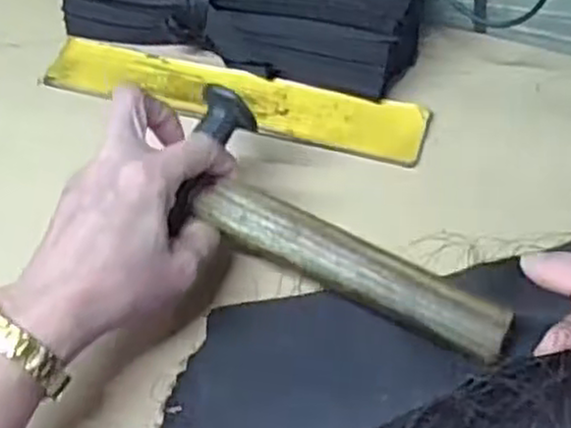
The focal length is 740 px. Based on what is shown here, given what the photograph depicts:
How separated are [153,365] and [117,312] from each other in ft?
0.210

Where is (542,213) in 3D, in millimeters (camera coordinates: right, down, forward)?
(156, 0, 450)

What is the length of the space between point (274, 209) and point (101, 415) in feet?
0.460

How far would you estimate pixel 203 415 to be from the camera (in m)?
0.372

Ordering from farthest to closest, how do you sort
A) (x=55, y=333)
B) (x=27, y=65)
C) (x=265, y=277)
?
(x=27, y=65) → (x=265, y=277) → (x=55, y=333)

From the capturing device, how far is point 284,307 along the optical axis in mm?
419

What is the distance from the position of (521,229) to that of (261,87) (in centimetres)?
19.9

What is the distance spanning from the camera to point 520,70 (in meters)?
0.519

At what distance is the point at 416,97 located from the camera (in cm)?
50.5

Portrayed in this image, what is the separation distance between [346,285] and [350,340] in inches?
1.12

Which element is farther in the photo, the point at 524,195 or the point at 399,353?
the point at 524,195

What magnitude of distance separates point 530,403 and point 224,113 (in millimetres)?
235

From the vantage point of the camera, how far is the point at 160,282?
1.203 ft

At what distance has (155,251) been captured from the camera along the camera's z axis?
362 mm

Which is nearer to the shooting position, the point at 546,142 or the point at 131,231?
the point at 131,231

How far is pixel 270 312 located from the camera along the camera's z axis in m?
0.418

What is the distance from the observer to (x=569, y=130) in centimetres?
48.1

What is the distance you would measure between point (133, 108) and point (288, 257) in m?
0.114

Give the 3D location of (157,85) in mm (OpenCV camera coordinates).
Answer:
(-91, -92, 528)

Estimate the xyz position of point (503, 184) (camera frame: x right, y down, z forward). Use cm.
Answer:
(13.7, -1.9, 46.4)

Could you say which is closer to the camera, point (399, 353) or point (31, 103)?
point (399, 353)

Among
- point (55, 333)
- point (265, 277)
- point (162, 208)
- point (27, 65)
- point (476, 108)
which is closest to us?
point (55, 333)

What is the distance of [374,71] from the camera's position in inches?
18.82
